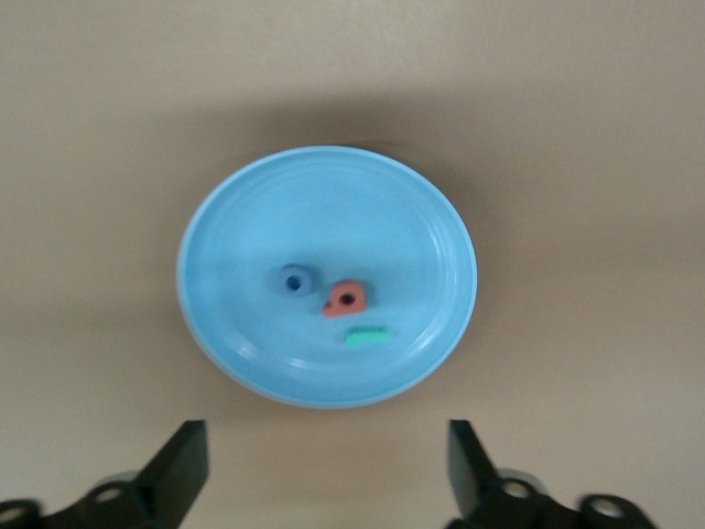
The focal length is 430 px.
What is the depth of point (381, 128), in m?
0.265
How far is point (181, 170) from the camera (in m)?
0.273
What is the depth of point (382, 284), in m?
0.307
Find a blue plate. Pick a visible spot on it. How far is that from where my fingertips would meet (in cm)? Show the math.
Where the fingertips would meet: at (329, 430), depth ≈ 16.4 cm
Blue plate: at (338, 214), depth ≈ 28.3 cm
Ahead = object depth − fingertip depth = 28.3 − 16.4 = 11.9 cm
Right of the fingertips ≈ -0.1 cm
Down from the fingertips ≈ -9.9 cm
Total distance = √(ahead² + right² + down²) = √(11.9² + (-0.1)² + (-9.9)²) = 15.5 cm
